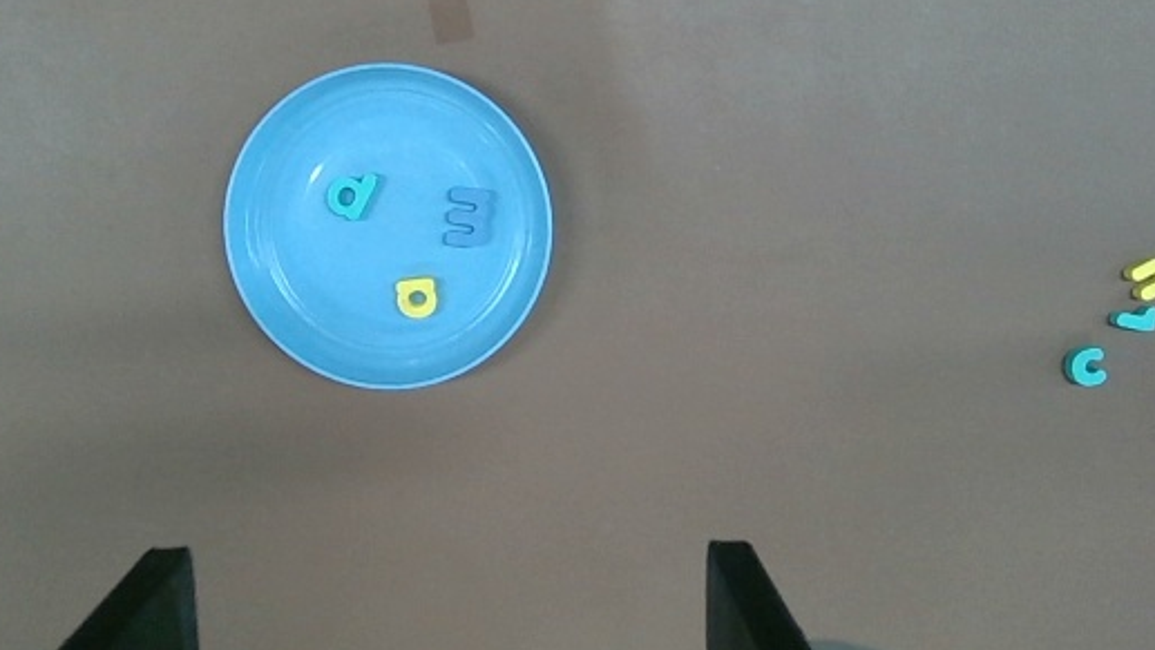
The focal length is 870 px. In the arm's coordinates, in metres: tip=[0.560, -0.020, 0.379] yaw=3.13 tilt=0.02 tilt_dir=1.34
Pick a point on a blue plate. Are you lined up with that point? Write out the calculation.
Blue plate: pixel (385, 202)
Going straight down, the gripper lands at: (497, 265)
Gap right in the image ≈ -0.068 m
Gap up in the image ≈ 0.041 m
Image right, in the arm's axes = (cos(yaw), sin(yaw)) = (cos(3.13), sin(3.13)) = (-1.000, 0.012)
Image up, in the arm's axes = (-sin(yaw), cos(yaw)) = (-0.012, -1.000)
Move = gap right × image right + gap up × image up = -0.068 × (-1.000, 0.012) + 0.041 × (-0.012, -1.000) = (0.068, -0.042) m
Goal = tip + move = (0.560, -0.020) + (0.068, -0.042) = (0.628, -0.062) m
Length of the move = √(0.068² + (-0.042)²) = 0.080 m
Lined up (within 0.02 m)? 0.080 ≥ 0.02, so no
